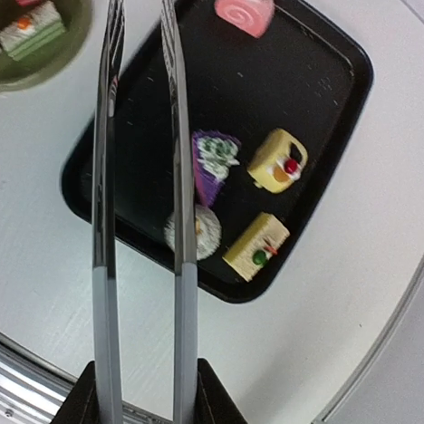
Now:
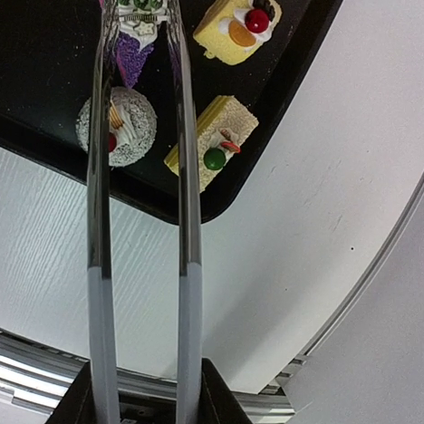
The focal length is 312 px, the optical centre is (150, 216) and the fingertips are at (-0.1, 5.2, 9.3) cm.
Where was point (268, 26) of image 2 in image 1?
[298, 169]
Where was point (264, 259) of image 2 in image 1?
[289, 335]
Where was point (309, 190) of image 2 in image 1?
[326, 281]
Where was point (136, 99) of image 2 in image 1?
[210, 215]
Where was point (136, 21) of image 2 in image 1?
[214, 163]
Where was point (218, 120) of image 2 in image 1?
[262, 231]
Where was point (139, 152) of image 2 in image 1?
[209, 251]
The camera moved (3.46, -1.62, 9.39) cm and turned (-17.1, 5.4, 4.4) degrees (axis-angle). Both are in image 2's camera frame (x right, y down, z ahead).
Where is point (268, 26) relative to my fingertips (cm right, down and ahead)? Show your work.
Match in image 1: (298, 169)
Lens distortion: too large to triangulate
Depth by eye ≈ 14.9 cm
Right of the camera ≈ 6.9 cm
Down from the camera ≈ -11.0 cm
From the fingertips = (right, down, depth) - fingertips = (6.9, -11.0, 14.9) - (-0.1, 5.2, 9.3) = (7.0, -16.2, 5.6) cm
If I closed now, would that point be between the fingertips? no
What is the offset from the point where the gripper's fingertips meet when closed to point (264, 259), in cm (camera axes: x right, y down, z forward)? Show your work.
Match in image 1: (289, 335)
Lens distortion: too large to triangulate
Depth by eye ≈ 27.8 cm
Right of the camera ≈ 10.7 cm
Down from the camera ≈ 4.1 cm
From the fingertips = (right, down, depth) - fingertips = (10.7, 4.1, 27.8) - (-0.1, 5.2, 9.3) = (10.8, -1.1, 18.5) cm
If I closed now, would that point be between the fingertips? no
